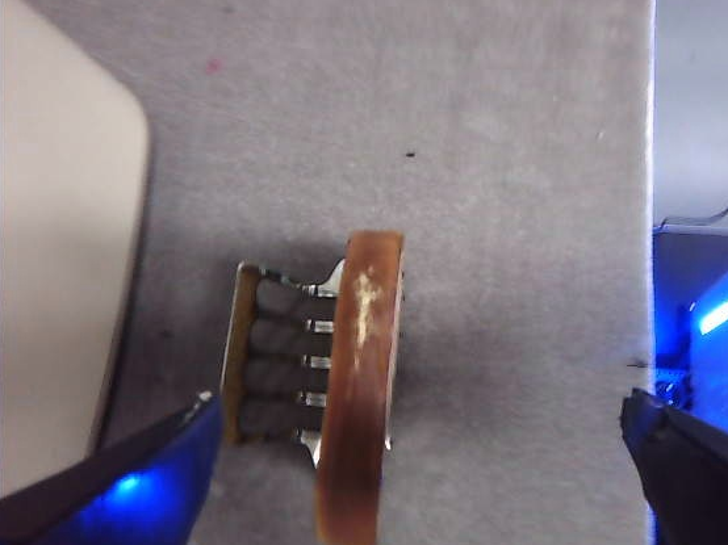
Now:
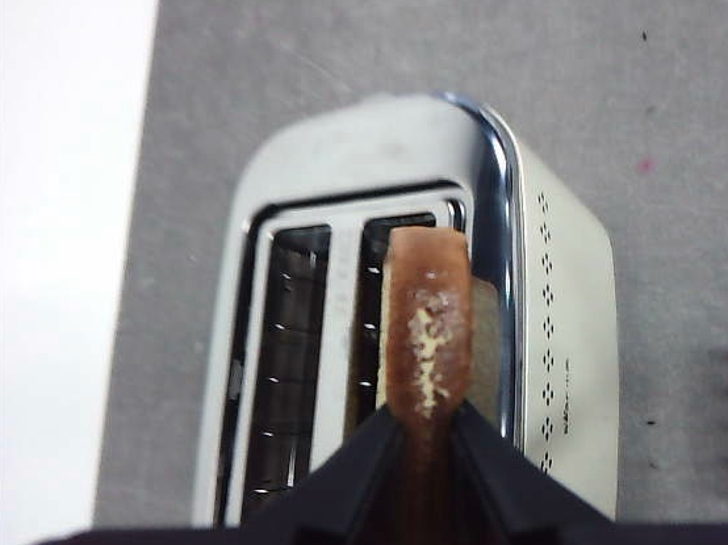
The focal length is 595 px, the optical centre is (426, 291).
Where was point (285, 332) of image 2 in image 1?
out of view
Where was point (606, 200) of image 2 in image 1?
[168, 95]
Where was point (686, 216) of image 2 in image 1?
[240, 124]
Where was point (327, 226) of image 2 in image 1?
out of view
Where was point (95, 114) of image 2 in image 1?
out of view
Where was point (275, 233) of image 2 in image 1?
out of view
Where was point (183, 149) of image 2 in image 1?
out of view
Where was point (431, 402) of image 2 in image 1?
moved
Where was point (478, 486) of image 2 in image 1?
on the gripper
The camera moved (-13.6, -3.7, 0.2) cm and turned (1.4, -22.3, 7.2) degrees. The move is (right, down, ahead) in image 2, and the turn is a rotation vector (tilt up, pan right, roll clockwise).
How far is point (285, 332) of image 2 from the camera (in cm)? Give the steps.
Match in image 1: out of view, so can't triangulate
Depth by eye ≈ 29.4 cm
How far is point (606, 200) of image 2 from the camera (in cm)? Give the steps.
Match in image 1: (168, 95)
Lens distortion: small
Corrected for the turn = (168, 95) rotated by (-1.4, 22.3, -7.2) degrees = (395, 144)
Parallax in x = 395 - 606 = -211 px
Pixels from centre = 395 - 426 = -31 px
Depth = (focal length · move right - pixels from centre · move ahead) / parallax = (595 · (-13.6) - (-31) · 0.2) / (-211) = (-8092 - (-6.2)) / (-211) = -8085.8 / (-211) = 38.3 cm
